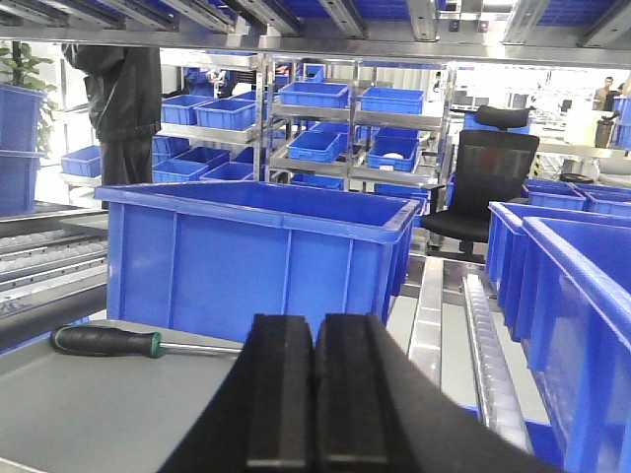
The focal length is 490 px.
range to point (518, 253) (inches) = 26.6
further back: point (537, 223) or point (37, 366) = point (537, 223)
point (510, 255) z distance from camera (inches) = 30.5
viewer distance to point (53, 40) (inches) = 48.3
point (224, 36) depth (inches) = 43.9
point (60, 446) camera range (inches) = 14.0
